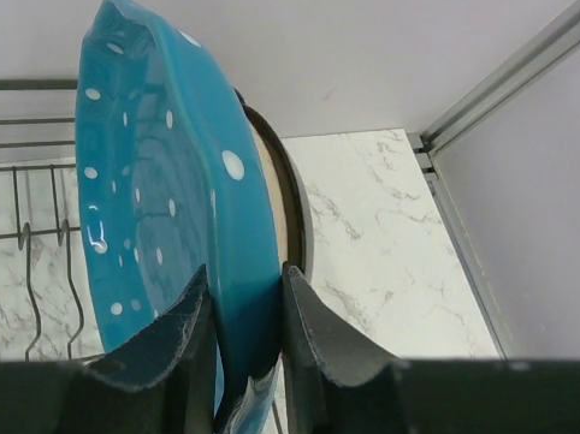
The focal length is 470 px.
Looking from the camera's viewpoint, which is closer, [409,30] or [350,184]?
[409,30]

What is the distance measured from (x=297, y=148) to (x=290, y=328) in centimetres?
44.9

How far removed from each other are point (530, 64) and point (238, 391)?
0.53 meters

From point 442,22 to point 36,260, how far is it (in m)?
0.42

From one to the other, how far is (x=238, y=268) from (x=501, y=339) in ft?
1.77

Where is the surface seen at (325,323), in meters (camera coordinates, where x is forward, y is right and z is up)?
(0.096, 0.007, -0.022)

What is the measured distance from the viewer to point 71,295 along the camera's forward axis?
1.284ft

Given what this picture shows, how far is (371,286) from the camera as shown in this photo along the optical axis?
0.51 metres

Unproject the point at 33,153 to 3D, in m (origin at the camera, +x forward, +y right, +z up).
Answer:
(0.401, -0.229, 0.057)

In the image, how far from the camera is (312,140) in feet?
1.83

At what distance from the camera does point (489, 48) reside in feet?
1.64

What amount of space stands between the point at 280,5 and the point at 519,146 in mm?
356

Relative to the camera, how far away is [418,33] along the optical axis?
0.43 meters

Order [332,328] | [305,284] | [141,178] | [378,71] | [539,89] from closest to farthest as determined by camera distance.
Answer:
[332,328], [305,284], [141,178], [378,71], [539,89]

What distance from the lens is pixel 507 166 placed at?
57.9 centimetres

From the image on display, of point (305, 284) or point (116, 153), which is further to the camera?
point (116, 153)

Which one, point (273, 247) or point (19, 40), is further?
point (19, 40)

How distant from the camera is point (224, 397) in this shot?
117 mm

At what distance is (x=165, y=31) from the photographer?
0.14 metres

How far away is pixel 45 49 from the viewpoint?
30.8cm

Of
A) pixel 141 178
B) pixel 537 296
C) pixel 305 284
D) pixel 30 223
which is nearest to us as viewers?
pixel 305 284

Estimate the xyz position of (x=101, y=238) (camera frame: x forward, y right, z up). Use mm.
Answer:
(260, -107, -12)

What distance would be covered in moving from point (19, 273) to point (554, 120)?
55.0 cm
